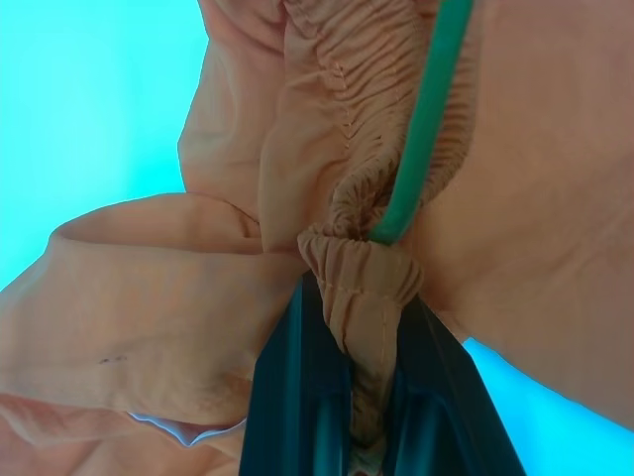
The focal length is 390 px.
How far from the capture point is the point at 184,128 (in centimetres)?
11.1

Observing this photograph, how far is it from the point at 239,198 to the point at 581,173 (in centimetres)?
9.5

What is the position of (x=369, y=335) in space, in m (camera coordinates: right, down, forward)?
(0.008, 0.015, 0.063)

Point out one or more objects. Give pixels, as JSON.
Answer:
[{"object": "wire hanger", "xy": [422, 128]}]

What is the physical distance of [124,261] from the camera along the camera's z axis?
0.100 meters

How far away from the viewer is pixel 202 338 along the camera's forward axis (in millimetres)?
90

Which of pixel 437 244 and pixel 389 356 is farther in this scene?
pixel 437 244

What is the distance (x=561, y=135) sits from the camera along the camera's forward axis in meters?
0.105

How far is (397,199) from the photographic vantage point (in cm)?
7.4

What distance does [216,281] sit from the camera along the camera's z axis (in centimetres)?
9.4

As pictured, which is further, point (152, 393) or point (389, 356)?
point (152, 393)

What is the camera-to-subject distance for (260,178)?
3.78 inches

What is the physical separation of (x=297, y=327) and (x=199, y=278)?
0.131 ft

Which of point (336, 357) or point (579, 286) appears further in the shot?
point (579, 286)

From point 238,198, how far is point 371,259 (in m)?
0.054

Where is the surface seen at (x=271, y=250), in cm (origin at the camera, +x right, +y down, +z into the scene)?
(-1.1, 0.3, 9.6)

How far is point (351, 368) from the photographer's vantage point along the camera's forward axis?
6.4 cm
